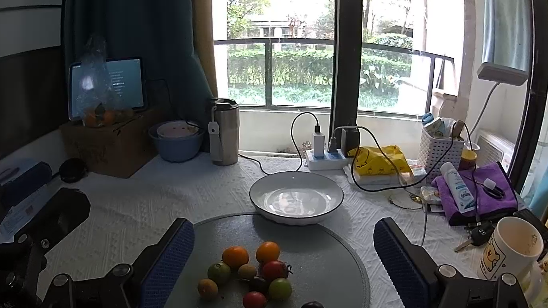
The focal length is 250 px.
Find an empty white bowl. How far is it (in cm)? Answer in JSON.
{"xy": [295, 197], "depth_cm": 48.9}
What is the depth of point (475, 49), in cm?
156.9
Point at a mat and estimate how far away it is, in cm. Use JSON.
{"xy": [338, 272], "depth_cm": 31.1}
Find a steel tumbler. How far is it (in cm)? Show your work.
Position in the image: (224, 131)
Endpoints: (207, 131), (239, 132)
Apparent size = sqrt((239 - 207)**2 + (132 - 131)**2) = 32 px
True size ~ 8.2 cm
Depth = focal length * true size / apparent size = 250 * 8.2 / 32 = 64.1 cm
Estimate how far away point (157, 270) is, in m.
0.07
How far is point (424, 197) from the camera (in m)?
0.44
